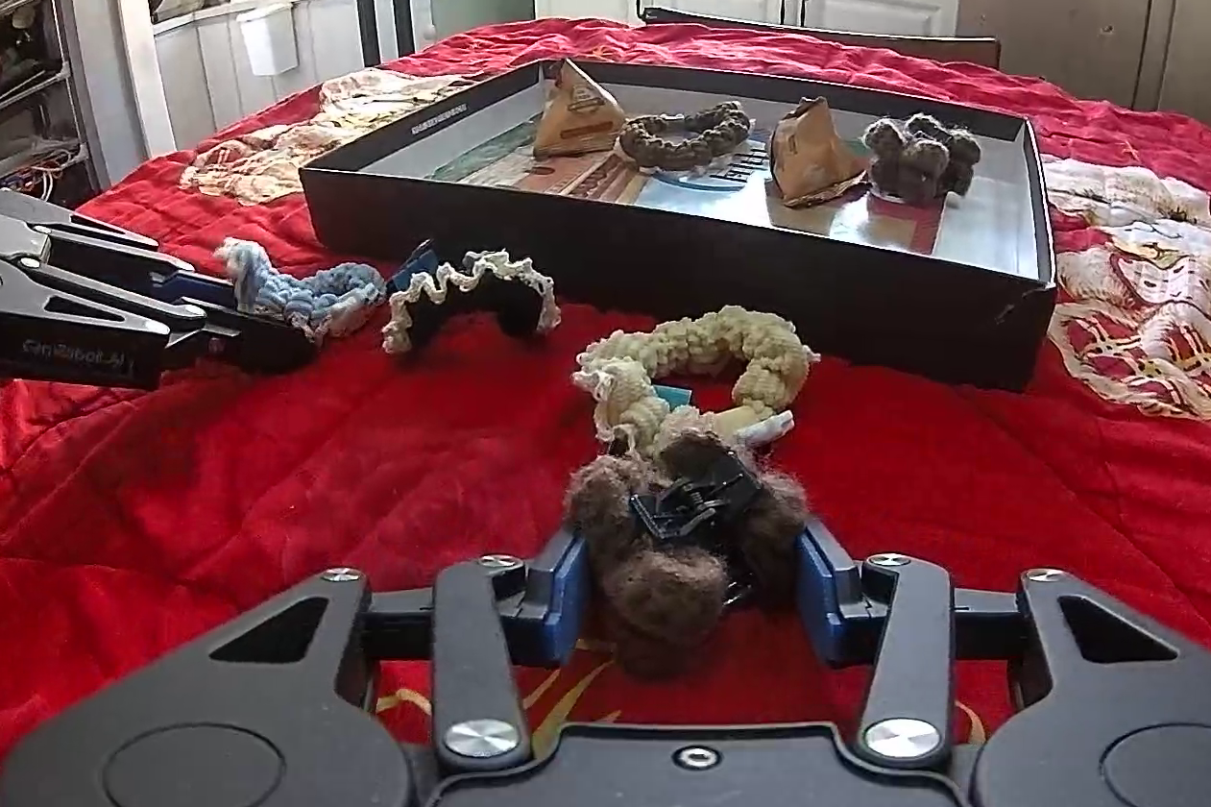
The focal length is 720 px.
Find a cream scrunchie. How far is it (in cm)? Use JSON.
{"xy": [616, 369], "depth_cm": 19.4}
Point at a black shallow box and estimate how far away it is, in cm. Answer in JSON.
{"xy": [947, 295], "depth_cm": 21.0}
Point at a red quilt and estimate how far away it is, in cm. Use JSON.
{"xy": [104, 529], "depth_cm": 15.9}
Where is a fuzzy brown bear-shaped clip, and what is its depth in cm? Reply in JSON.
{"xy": [686, 529], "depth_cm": 12.8}
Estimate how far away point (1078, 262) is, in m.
0.296
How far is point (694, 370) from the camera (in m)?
0.225
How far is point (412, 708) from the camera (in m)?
0.130
